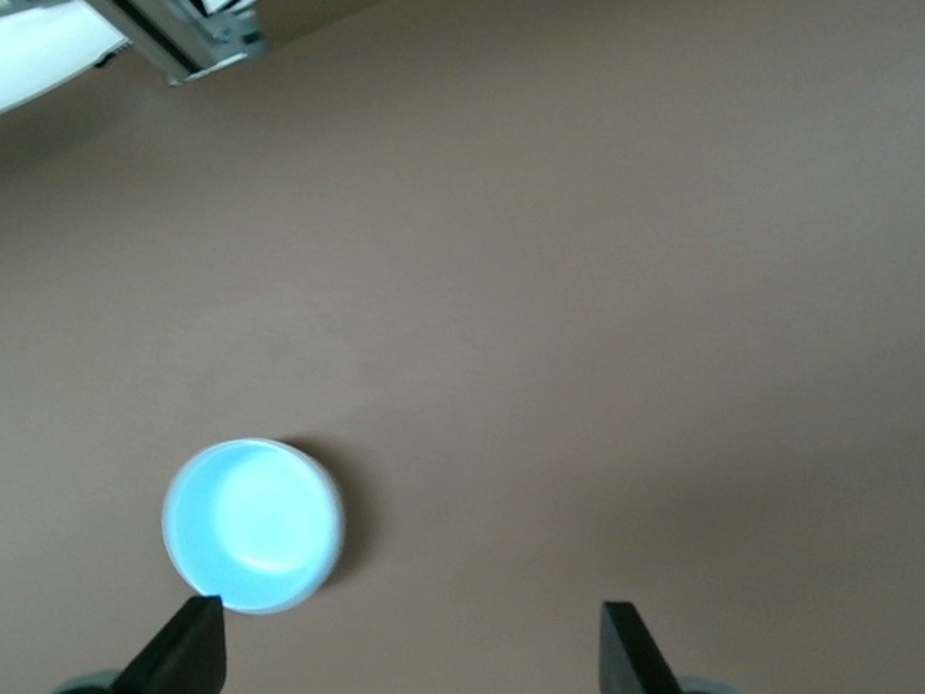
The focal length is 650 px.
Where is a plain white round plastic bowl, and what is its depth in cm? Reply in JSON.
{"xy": [253, 526], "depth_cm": 48.1}
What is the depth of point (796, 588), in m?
0.466
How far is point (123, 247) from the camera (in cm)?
52.6
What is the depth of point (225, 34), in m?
0.448
